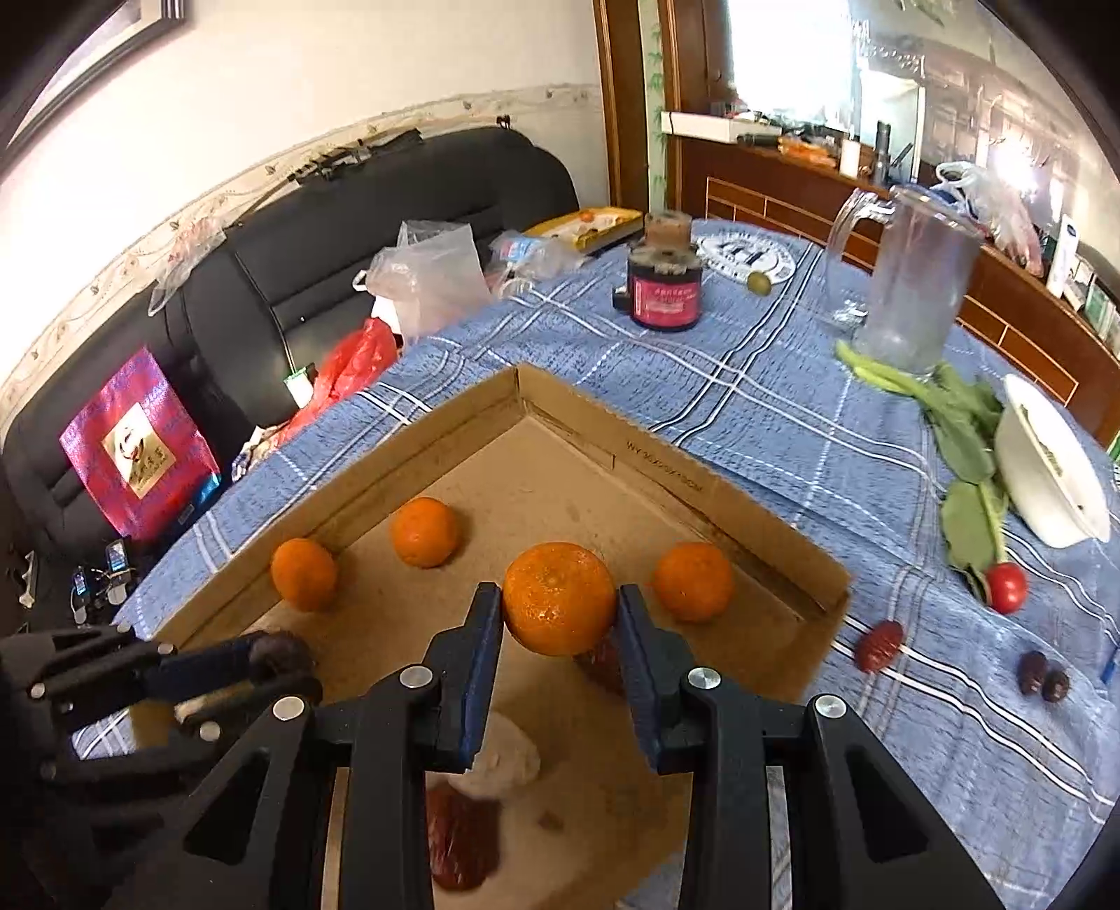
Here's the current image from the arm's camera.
position of the mandarin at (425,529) wrt camera, x right, y down, z forward, units centimeters?
(-5.6, 2.1, 18.3)
